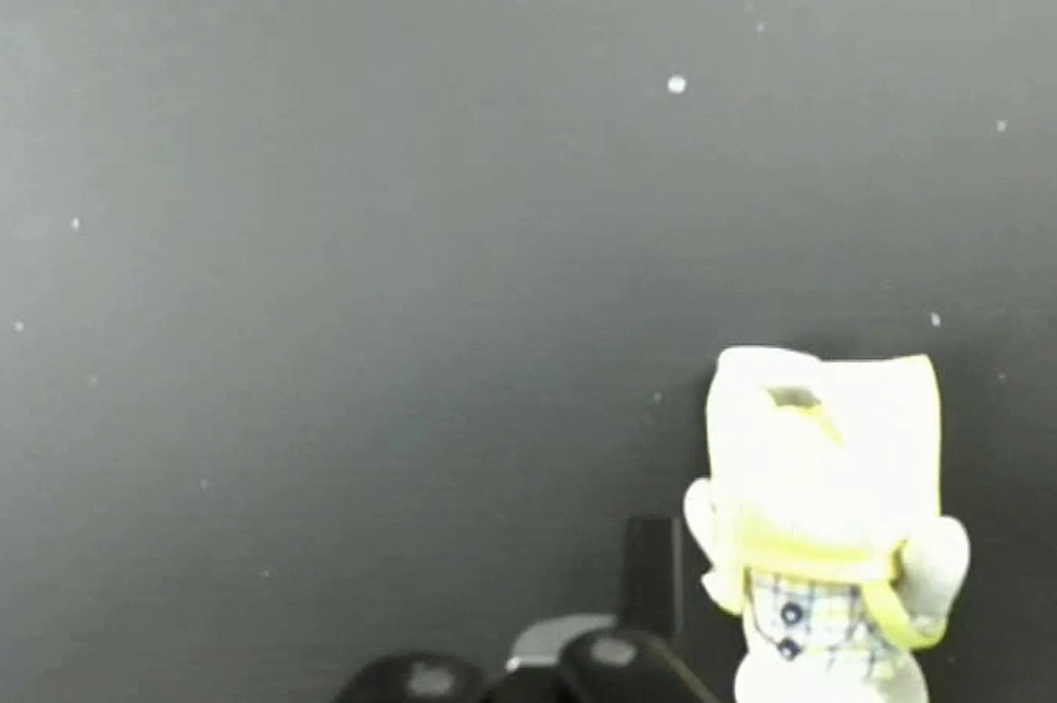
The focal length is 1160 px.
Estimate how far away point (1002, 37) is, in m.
0.190
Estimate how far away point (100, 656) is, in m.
0.207
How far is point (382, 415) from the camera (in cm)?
19.9
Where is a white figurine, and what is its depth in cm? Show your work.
Position in the image: (832, 543)
Edge pixels: (704, 585), (954, 599)
Apparent span = sqrt((954 - 704)^2 + (599 - 585)^2) = 250 px
Physical span: about 4.2 cm
Depth = focal length * physical span / apparent span = 1160 * 4.2 / 250 = 19.5 cm
